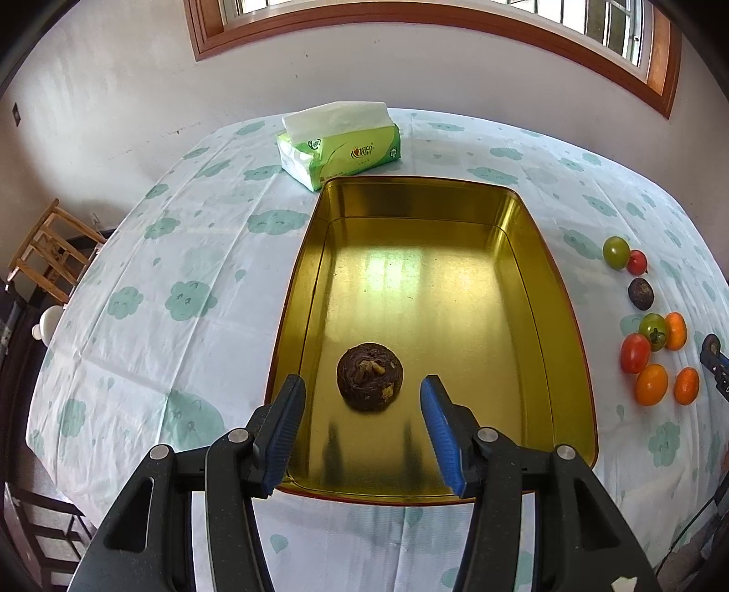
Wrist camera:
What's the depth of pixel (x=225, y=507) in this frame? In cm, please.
4.8
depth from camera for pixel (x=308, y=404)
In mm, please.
171
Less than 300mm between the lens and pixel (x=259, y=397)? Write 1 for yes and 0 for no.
1
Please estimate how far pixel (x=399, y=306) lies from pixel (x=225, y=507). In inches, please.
7.0
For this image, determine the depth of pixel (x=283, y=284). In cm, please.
22.7
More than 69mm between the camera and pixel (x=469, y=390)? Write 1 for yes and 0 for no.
1
